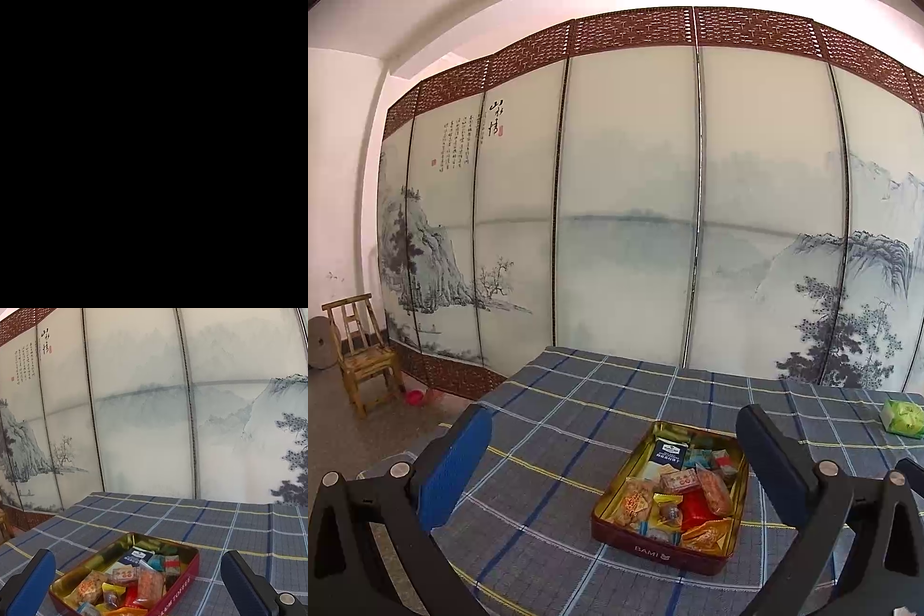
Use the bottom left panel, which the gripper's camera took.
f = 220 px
distance camera to the dark blue cracker box seen at (136,556) ... 436 millimetres
distance from camera to point (59,377) ... 1171 millimetres
point (40,312) observed depth ... 1157 millimetres
